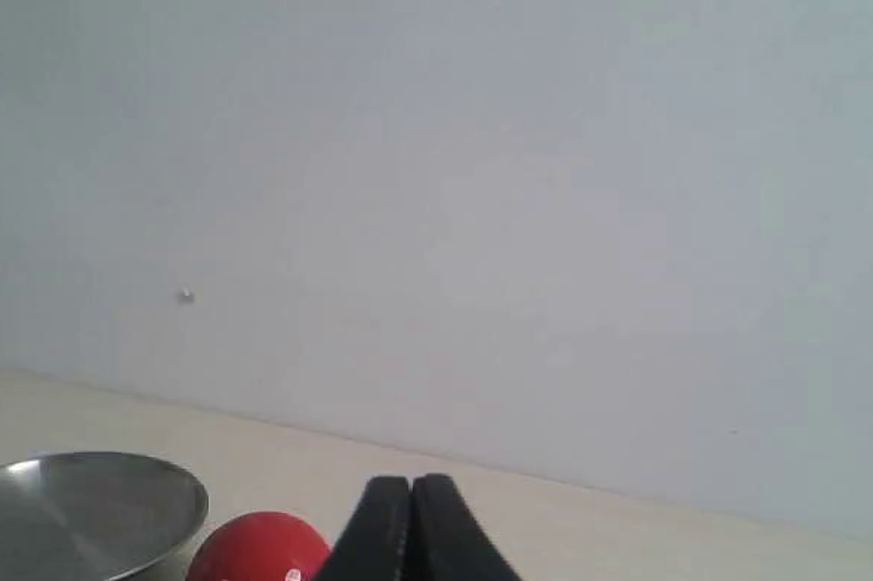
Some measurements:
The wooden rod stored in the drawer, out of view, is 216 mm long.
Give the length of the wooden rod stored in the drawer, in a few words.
216 mm long
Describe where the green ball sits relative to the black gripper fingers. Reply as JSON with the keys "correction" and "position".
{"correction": "the ball-like object is red, not green", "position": "just left of the gripper fingers"}
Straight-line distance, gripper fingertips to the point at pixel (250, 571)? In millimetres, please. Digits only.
338
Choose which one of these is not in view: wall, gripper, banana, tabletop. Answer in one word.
Banana
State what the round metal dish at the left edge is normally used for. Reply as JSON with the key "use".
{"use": "holding food or other items"}
